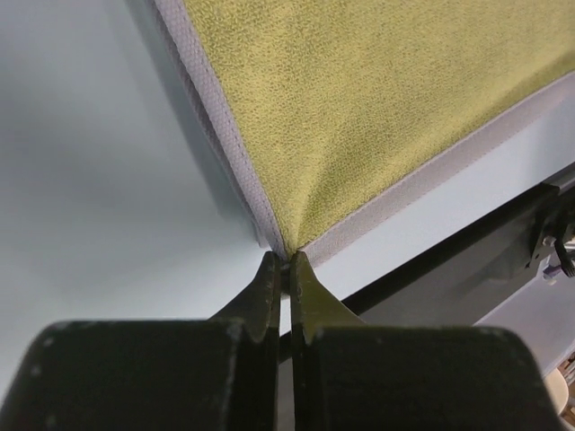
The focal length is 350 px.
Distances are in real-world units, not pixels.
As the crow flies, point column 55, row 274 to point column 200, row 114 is 8 centimeters.
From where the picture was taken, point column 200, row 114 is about 12 centimeters away.
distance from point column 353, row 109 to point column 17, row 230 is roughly 13 centimeters
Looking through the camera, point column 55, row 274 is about 13 centimeters away.
